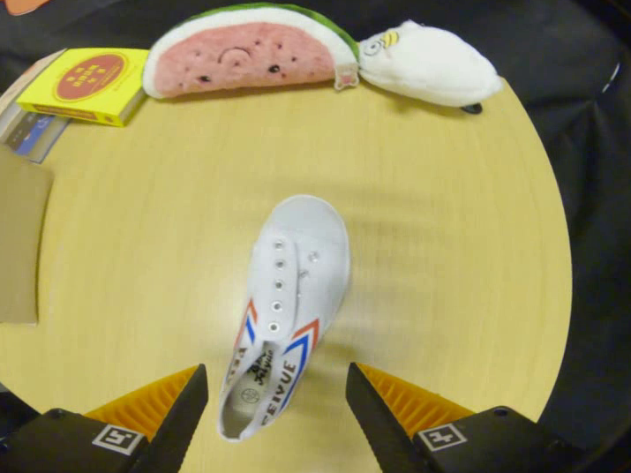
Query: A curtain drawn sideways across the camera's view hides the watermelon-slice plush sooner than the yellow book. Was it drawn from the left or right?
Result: right
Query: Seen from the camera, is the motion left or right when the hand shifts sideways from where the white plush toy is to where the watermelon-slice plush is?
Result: left
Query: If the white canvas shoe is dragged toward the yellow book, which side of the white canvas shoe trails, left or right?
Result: right
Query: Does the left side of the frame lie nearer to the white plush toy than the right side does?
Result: no
